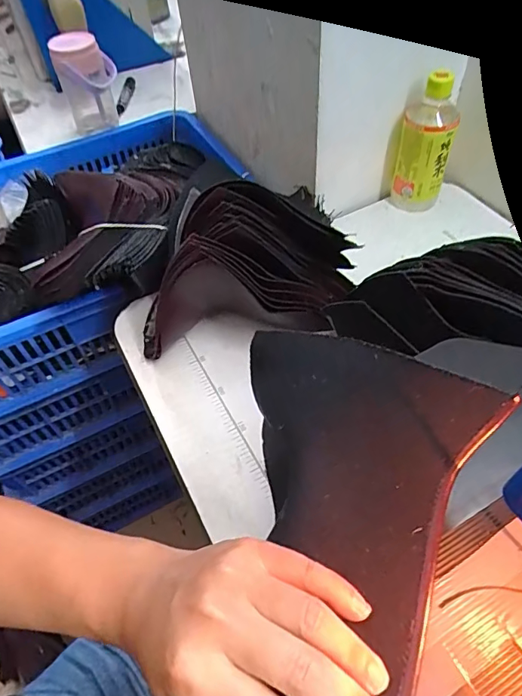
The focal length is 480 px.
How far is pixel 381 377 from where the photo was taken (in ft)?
0.880

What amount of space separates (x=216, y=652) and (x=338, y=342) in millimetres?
168

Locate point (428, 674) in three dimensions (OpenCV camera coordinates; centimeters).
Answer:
(7.3, 14.2, 20.8)

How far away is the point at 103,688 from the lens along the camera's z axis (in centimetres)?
40.8

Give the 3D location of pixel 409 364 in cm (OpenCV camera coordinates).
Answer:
(8.2, 0.9, 26.4)

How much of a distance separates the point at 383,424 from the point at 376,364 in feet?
0.112

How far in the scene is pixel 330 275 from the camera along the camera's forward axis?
21.41 inches

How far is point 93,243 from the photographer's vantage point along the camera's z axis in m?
0.584

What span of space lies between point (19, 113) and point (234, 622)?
1.076 m

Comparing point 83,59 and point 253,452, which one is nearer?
point 253,452

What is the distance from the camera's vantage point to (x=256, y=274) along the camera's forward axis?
0.504m

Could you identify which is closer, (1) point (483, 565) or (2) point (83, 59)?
(1) point (483, 565)

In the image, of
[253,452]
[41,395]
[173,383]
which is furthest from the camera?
[41,395]

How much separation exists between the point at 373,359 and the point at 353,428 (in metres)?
0.040

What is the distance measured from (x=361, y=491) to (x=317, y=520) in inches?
1.08

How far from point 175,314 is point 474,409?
35.0 cm

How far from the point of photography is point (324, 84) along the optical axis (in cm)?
51.0

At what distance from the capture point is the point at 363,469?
0.256 metres

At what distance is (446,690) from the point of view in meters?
0.206

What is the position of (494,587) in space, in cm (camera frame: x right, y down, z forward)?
(11.1, 11.4, 22.7)

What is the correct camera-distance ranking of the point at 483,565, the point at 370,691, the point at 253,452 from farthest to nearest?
1. the point at 253,452
2. the point at 483,565
3. the point at 370,691

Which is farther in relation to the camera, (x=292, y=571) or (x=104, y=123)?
(x=104, y=123)

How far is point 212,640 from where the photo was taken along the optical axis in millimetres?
191
